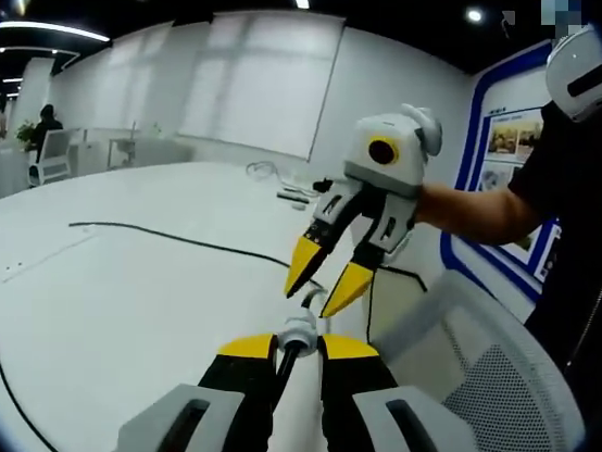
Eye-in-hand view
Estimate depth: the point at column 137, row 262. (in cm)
~34.3 cm
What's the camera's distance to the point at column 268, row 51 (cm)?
~206.1 cm
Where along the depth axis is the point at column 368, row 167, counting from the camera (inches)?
~7.8 in
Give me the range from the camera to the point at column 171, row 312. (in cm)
~26.9 cm
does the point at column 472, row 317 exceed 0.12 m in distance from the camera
yep
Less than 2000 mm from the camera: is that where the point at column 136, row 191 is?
yep
